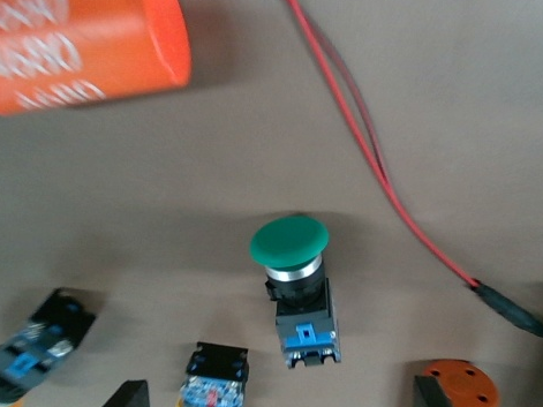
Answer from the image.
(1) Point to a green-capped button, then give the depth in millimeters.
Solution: (291, 281), 216 mm
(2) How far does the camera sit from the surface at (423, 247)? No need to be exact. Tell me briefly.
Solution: About 240 mm.
